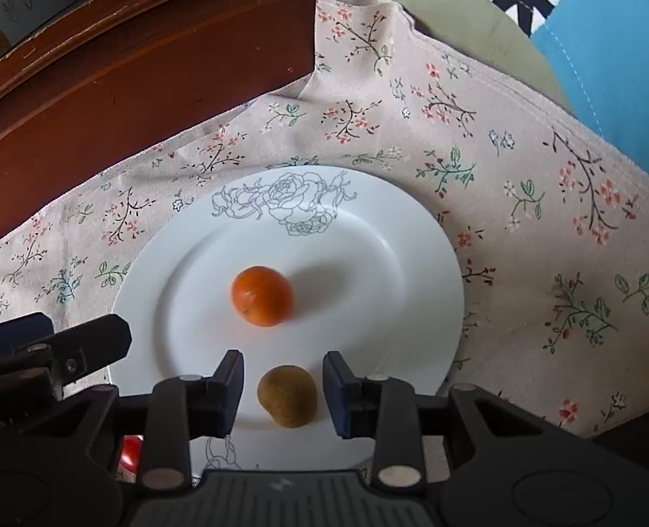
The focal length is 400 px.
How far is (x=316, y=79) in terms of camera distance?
1.105 feet

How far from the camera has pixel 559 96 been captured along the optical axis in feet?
0.472

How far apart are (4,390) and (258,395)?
0.117m

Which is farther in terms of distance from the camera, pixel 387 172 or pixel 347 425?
pixel 387 172

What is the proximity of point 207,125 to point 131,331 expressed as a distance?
0.208 m

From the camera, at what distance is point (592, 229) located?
6.08 inches

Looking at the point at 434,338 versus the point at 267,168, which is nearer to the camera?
the point at 434,338

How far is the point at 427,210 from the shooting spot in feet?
0.745

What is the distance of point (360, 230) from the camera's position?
239 mm

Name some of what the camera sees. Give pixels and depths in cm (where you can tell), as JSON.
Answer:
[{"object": "brown kiwi", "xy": [287, 396], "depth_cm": 16.4}, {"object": "small red fruit", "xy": [131, 451]}]

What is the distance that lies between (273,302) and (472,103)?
0.155 meters

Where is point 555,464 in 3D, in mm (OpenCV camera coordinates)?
(42, 35, 56)

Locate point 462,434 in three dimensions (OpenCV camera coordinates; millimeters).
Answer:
(29, 35, 74)

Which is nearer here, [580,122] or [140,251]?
[580,122]

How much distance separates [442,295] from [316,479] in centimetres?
15.2

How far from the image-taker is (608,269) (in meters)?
0.151

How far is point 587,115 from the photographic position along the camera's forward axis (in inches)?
5.21

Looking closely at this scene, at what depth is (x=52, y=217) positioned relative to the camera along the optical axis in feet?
1.041
